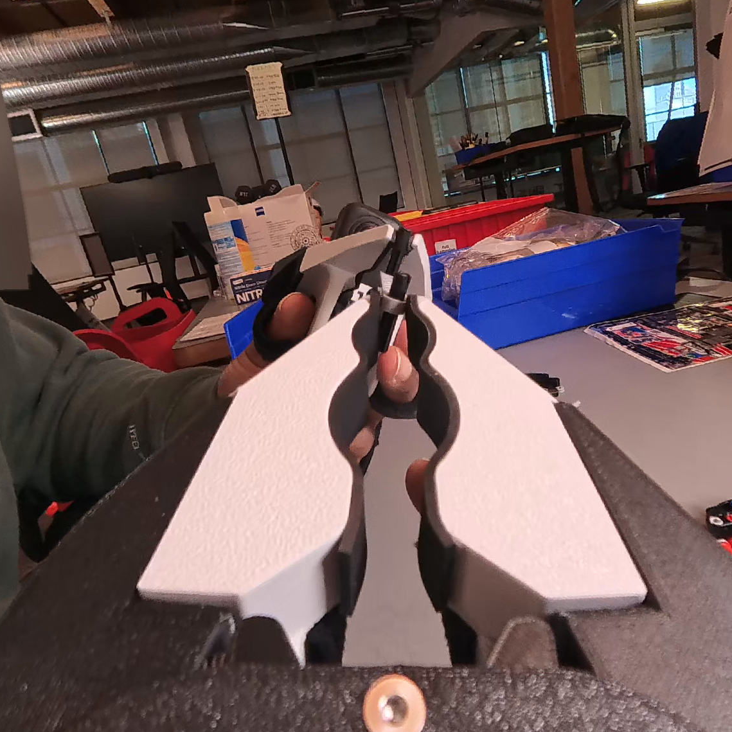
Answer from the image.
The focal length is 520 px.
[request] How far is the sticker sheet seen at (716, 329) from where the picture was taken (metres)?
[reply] approximately 0.510 m
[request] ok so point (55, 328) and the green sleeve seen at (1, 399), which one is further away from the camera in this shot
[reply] point (55, 328)
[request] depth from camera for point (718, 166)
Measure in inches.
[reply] approximately 17.9 in
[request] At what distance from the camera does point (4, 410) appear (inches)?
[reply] approximately 15.4 in
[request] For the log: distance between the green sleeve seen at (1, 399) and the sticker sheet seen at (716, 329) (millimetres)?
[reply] approximately 636 mm
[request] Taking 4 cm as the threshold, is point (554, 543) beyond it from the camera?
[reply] yes
